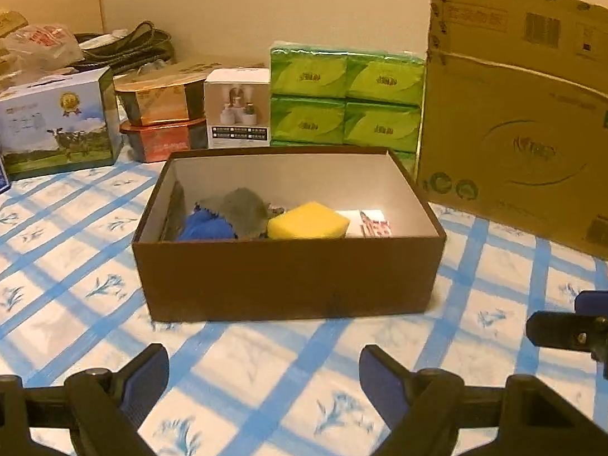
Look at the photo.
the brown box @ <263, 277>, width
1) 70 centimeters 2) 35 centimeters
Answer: 2)
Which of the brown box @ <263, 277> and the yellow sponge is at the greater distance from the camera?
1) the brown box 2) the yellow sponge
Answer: 2)
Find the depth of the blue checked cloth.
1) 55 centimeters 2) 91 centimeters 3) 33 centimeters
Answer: 1)
